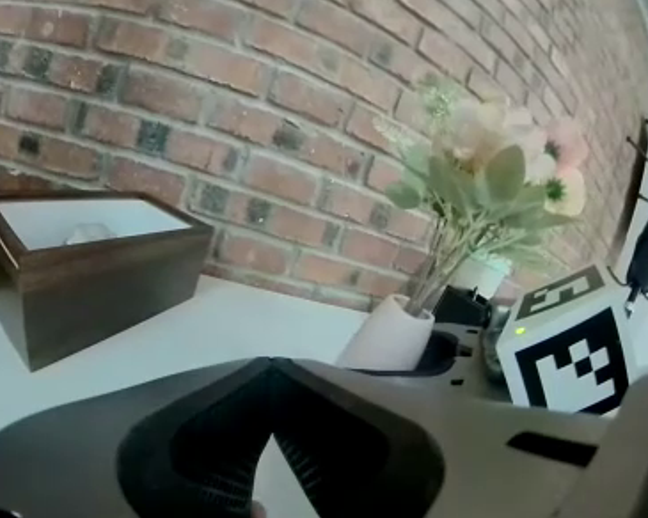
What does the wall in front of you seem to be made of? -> The wall seems to be made of brick.
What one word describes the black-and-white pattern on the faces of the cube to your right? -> Checkered
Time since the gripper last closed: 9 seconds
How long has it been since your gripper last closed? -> It has been 9 seconds since my gripper last closed.
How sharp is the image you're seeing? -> Soft and slightly blurry
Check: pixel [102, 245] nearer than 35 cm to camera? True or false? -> True.
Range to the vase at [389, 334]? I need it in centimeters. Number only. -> 18.8
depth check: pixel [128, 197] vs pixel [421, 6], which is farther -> pixel [421, 6]
